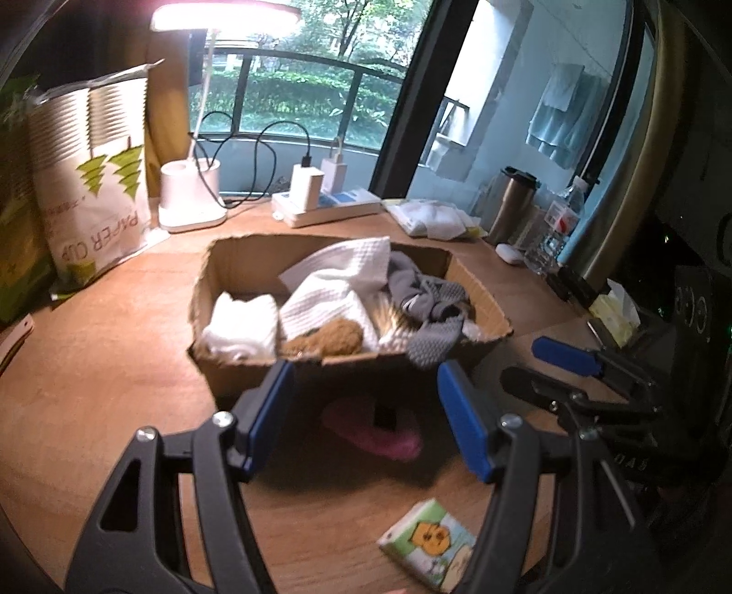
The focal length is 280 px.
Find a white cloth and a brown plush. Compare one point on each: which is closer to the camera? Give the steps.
White cloth: at (326, 283), depth ~ 25.9 cm
Brown plush: at (341, 337), depth ~ 18.3 cm
Comparison: 18.3 < 25.9
Closer: brown plush
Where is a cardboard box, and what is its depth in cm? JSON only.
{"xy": [245, 267], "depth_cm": 24.6}
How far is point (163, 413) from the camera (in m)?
0.156
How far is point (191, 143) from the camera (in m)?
0.307
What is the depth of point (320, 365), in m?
0.162
